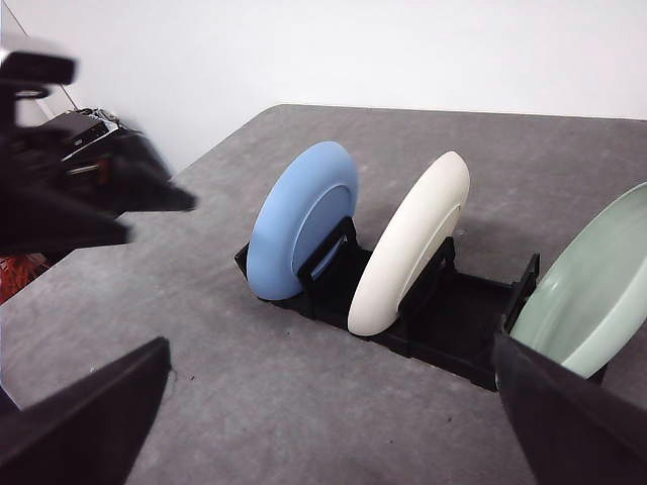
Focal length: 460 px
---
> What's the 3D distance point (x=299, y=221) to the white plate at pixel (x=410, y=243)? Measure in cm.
14.6 cm
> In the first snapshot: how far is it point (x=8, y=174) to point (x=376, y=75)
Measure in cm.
73.3 cm
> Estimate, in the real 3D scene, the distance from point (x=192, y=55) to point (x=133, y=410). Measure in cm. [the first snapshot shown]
126.9 cm
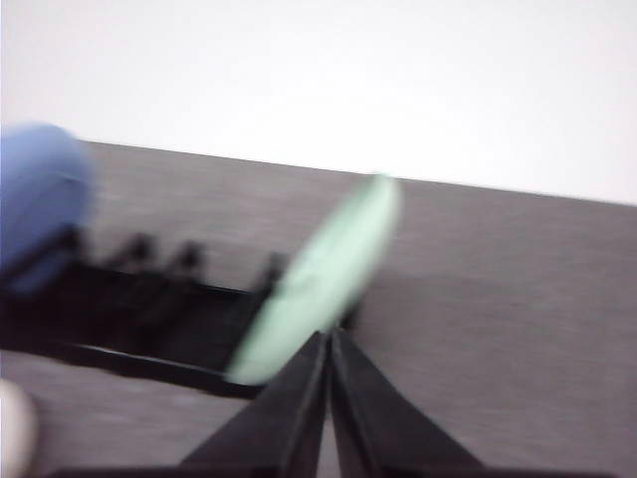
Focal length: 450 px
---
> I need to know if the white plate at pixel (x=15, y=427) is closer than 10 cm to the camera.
no
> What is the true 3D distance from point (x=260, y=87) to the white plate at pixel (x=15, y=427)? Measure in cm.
57.9 cm
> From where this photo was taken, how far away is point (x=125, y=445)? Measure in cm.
34.0 cm
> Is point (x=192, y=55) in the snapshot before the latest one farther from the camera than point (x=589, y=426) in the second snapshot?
yes
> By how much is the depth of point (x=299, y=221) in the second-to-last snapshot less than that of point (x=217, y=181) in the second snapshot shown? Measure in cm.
28.1 cm
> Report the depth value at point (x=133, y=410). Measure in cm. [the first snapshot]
9.4 cm
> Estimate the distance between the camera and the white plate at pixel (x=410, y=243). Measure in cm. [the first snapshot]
35.1 cm
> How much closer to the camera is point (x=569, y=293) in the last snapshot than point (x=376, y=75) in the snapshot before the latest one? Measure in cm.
38.8 cm
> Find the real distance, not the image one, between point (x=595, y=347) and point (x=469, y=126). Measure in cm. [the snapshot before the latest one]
56.3 cm
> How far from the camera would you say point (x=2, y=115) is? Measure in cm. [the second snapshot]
95.5 cm
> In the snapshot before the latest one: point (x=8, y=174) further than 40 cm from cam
no
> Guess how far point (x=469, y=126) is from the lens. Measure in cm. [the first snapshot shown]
76.9 cm
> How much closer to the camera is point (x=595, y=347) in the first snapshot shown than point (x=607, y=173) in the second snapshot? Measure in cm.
38.2 cm
